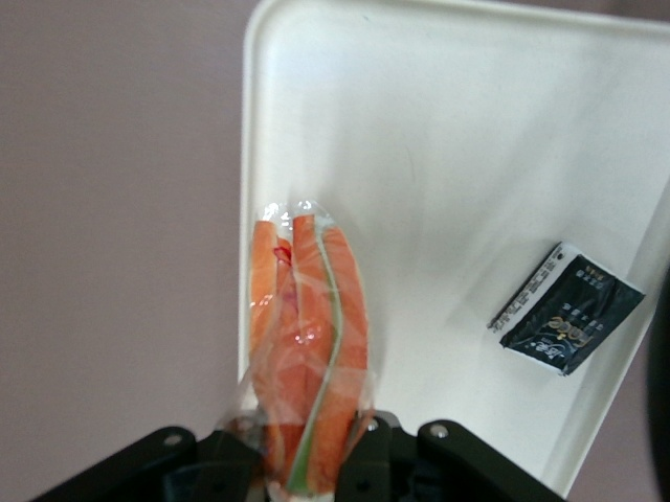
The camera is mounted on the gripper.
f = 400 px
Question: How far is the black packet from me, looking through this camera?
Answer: 9.4 inches from the camera.

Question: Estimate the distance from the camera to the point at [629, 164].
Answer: It's roughly 9.1 inches from the lens.

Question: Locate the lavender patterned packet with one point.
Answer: I can't spot any lavender patterned packet.

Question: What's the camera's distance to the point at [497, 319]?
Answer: 10.6 inches from the camera.

